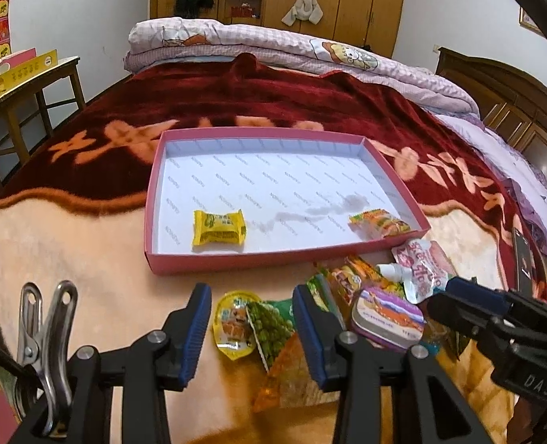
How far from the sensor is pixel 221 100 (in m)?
0.442

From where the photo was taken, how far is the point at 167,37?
28.18 inches

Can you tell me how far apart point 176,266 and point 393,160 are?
366mm

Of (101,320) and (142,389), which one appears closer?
(142,389)

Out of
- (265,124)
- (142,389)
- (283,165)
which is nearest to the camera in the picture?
(142,389)

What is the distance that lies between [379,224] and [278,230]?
101 millimetres

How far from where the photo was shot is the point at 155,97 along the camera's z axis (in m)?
0.444

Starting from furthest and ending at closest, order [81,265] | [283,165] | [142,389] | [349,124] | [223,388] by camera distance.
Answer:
[349,124]
[283,165]
[81,265]
[223,388]
[142,389]

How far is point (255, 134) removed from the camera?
291mm

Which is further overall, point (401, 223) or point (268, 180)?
point (268, 180)

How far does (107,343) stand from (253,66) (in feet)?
2.602

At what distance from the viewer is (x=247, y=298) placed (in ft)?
0.530

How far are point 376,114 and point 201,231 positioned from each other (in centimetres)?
57.5

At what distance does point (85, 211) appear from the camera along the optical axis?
0.205 m

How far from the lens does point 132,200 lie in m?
0.226

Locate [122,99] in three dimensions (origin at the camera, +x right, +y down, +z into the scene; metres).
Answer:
(-0.349, -0.296, 0.446)

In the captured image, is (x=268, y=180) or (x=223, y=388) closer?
(x=223, y=388)

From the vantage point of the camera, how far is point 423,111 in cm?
67.7

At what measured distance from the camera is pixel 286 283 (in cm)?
19.6

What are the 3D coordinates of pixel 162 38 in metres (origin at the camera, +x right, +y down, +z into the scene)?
(-0.427, -0.754, 0.712)

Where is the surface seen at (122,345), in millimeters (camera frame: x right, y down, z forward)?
(-108, 90, 137)

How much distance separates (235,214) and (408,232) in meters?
0.167

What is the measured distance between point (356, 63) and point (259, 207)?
104.4cm
